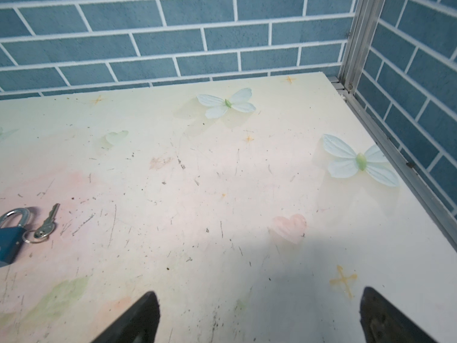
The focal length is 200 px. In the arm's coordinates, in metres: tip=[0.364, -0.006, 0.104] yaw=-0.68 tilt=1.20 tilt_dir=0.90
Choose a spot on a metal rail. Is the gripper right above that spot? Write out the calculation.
Metal rail: pixel (431, 194)
Going straight down, the gripper lands at: (258, 334)
Offset right in the image ≈ 0.251 m
Offset up in the image ≈ 0.157 m
Image right, in the arm's axes = (cos(yaw), sin(yaw)) = (cos(-0.68), sin(-0.68)) = (0.778, -0.629)
Image up, in the arm's axes = (-sin(yaw), cos(yaw)) = (0.629, 0.778)
Move = offset right × image right + offset up × image up = 0.251 × (0.778, -0.629) + 0.157 × (0.629, 0.778) = (0.294, -0.036) m
Goal = tip + move = (0.364, -0.006) + (0.294, -0.036) = (0.658, -0.042) m
Length of the move = √(0.294² + (-0.036)²) = 0.296 m
Lined up (within 0.02 m)? 0.296 ≥ 0.02, so no
